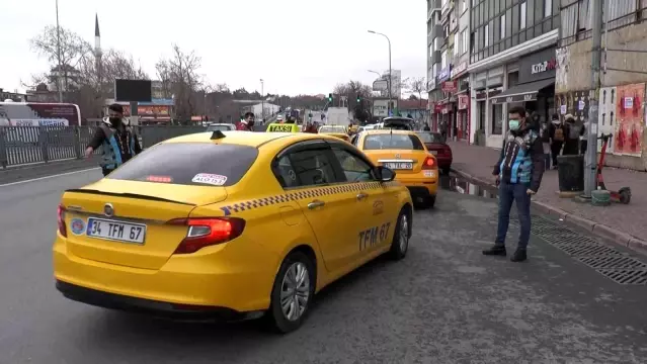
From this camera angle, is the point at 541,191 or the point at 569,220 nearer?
the point at 569,220

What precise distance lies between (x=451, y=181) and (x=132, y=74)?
6561 centimetres

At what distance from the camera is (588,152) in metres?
10.2

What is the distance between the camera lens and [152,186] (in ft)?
13.0

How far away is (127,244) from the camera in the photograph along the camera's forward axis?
3711 mm

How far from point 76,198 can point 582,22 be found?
19.7 meters

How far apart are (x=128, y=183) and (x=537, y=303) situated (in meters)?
3.74

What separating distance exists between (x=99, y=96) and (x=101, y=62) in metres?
4.81

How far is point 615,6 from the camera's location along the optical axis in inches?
663

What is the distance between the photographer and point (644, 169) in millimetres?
15281

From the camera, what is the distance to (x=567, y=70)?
20203 millimetres

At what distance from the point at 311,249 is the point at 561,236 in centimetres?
518

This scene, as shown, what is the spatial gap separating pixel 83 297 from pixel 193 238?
100 centimetres

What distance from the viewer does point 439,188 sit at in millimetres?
13984

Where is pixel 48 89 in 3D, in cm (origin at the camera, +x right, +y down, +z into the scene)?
(-3988, -1342, 7738)

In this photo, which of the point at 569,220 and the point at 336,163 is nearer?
the point at 336,163

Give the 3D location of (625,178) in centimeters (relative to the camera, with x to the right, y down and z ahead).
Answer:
(798, -9, 1412)

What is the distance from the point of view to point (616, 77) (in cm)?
1677

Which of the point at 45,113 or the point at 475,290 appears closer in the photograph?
the point at 475,290

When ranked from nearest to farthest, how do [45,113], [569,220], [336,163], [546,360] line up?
[546,360]
[336,163]
[569,220]
[45,113]

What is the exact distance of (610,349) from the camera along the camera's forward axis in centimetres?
393

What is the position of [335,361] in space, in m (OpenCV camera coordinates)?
(0.08, 1.24, 3.70)

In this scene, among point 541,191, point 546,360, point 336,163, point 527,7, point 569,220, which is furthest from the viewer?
point 527,7
